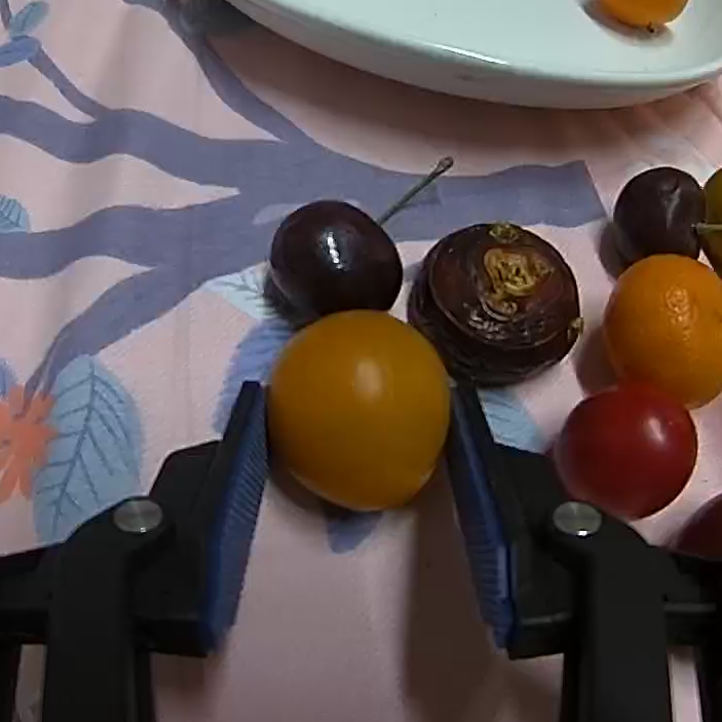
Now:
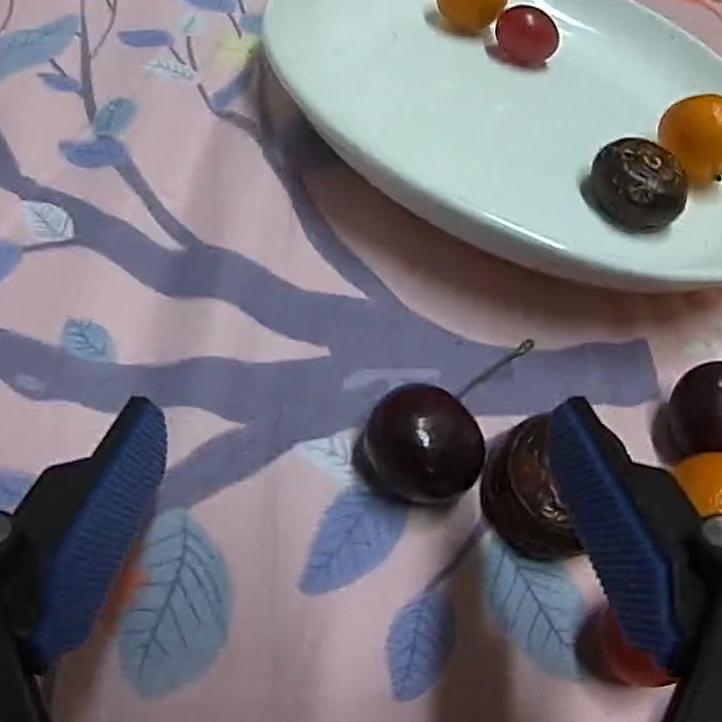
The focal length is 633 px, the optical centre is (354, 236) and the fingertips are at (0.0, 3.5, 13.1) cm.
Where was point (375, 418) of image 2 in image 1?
[279, 239]
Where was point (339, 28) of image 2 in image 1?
out of view
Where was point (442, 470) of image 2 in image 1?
[357, 292]
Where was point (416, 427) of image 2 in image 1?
[325, 246]
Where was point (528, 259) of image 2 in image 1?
[442, 80]
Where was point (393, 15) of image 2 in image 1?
out of view
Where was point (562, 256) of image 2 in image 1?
[475, 65]
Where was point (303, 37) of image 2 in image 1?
out of view
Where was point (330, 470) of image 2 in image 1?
[242, 305]
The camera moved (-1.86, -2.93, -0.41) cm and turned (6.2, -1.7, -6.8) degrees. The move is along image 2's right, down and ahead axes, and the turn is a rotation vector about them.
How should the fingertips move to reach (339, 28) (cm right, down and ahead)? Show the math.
Match in image 1: out of view, so can't triangulate
Depth by eye ≈ 28.1 cm
Right of the camera ≈ -0.7 cm
Down from the camera ≈ -9.6 cm
From the fingertips = (right, down, depth) − fingertips = (-0.7, -9.6, 28.1) − (0.0, 3.5, 13.1) = (-0.7, -13.1, 15.0) cm
Would closing now pinch that exact spot? no
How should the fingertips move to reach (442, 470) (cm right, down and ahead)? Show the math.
Match in image 1: (357, 292)
Lens distortion: too large to triangulate
Depth by eye ≈ 13.7 cm
Right of the camera ≈ 2.0 cm
Down from the camera ≈ 5.4 cm
From the fingertips = (right, down, depth) − fingertips = (2.0, 5.4, 13.7) − (0.0, 3.5, 13.1) = (2.0, 1.9, 0.6) cm
Would closing now pinch that exact spot? no
